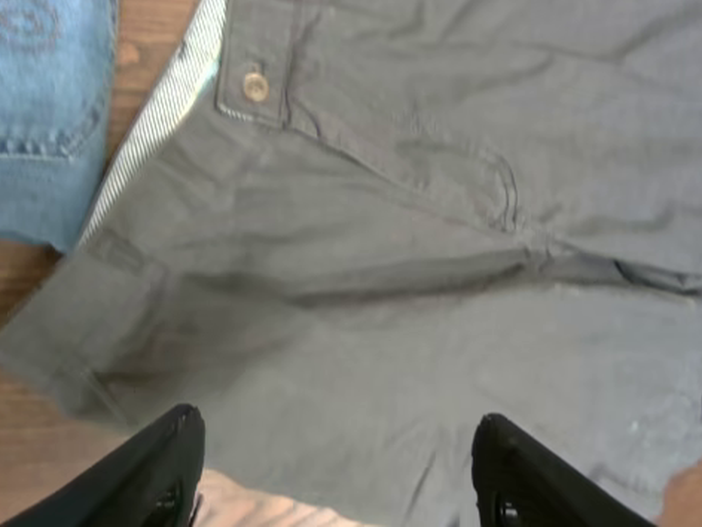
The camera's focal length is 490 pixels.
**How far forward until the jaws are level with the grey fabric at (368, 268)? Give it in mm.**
207 millimeters

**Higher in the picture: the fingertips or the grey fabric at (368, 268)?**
the grey fabric at (368, 268)

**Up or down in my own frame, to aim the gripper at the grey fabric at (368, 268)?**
down

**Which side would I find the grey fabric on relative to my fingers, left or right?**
right

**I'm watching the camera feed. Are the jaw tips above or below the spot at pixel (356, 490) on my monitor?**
above

